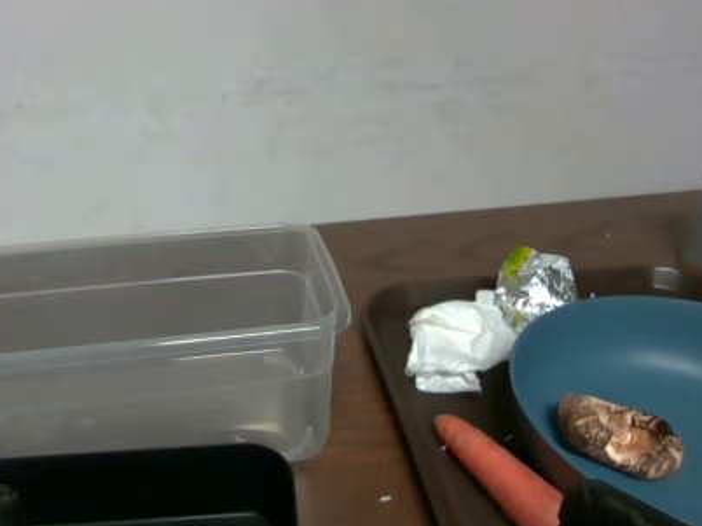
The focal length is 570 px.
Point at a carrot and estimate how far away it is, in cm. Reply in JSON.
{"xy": [523, 493], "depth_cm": 27.3}
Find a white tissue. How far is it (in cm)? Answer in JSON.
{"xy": [463, 338], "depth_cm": 39.8}
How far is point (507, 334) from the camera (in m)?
0.41
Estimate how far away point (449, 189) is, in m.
0.63
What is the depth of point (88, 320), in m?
0.39
